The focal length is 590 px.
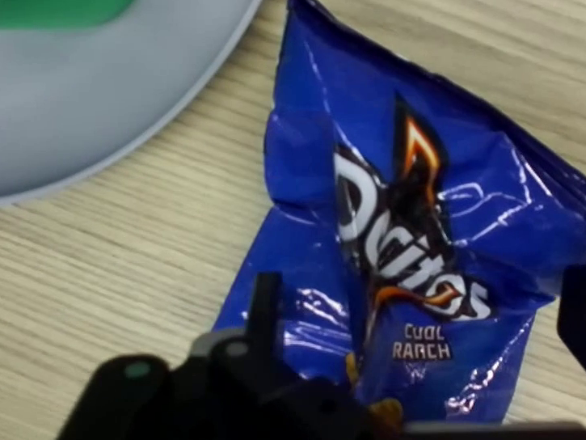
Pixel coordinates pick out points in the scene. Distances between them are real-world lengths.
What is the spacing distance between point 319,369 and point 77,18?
0.128m

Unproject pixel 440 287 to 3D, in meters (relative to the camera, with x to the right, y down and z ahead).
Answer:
(0.039, 0.018, 0.154)

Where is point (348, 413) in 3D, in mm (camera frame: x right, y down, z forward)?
(9, 30, 90)

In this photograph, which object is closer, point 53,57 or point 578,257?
point 578,257

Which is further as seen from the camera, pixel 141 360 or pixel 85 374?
pixel 85 374

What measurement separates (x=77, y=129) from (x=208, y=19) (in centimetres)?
5.9

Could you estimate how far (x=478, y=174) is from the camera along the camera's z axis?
147 mm

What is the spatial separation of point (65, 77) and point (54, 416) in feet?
0.439

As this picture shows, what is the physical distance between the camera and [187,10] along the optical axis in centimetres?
20.1

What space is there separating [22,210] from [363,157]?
0.472ft

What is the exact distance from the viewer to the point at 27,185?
0.703 feet

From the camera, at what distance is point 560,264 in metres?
0.152

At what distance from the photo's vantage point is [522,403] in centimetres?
21.5

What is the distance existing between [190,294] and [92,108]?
7.5cm

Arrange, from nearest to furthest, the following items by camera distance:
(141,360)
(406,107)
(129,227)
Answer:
(141,360) < (406,107) < (129,227)

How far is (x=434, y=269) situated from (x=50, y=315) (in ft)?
0.510

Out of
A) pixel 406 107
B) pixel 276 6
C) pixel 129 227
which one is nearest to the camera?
pixel 406 107

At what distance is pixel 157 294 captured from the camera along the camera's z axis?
225 mm

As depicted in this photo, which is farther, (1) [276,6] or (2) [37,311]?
(2) [37,311]

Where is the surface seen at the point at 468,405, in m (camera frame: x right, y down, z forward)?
(0.050, 0.053, 0.166)

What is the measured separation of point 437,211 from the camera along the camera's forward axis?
149 millimetres

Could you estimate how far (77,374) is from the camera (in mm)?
236

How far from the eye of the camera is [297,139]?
152 millimetres
